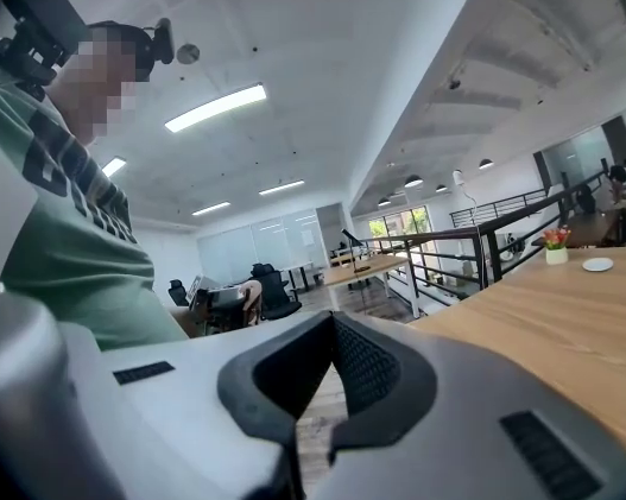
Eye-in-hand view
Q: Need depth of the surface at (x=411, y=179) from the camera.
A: around 14.4 ft
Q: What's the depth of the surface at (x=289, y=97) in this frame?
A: around 8.2 ft
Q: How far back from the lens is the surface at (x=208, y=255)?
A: around 20.1 ft
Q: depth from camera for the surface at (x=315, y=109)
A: around 9.6 ft
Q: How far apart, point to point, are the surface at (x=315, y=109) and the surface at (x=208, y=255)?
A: around 18.9 ft
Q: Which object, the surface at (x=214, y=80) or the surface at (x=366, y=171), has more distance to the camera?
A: the surface at (x=366, y=171)
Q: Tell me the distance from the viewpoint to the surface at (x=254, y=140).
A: around 11.8 ft
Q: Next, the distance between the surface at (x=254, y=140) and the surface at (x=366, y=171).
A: around 8.7 ft
